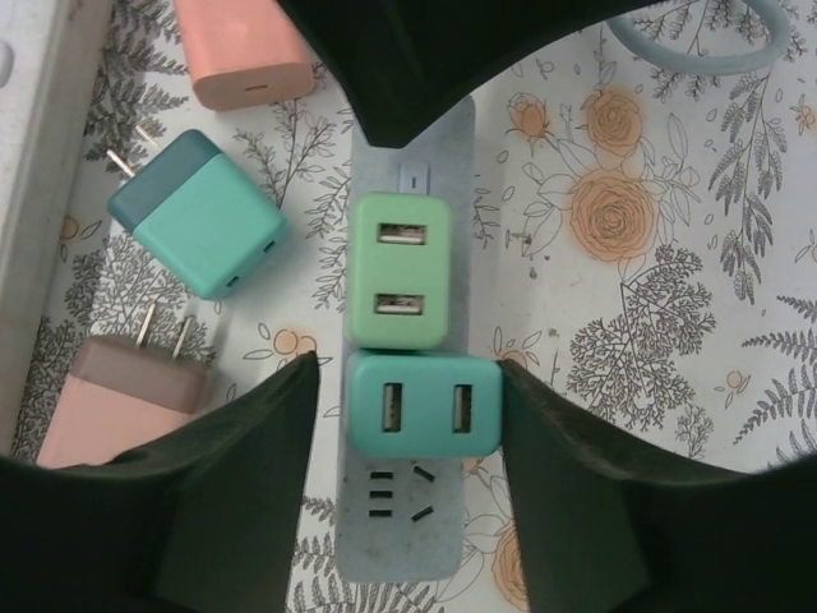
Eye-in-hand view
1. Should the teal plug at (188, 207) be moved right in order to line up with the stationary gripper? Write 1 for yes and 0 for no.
1
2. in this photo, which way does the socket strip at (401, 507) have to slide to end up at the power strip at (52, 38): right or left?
left
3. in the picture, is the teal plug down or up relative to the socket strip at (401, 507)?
up
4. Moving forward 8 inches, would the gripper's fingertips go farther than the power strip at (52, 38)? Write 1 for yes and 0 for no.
1
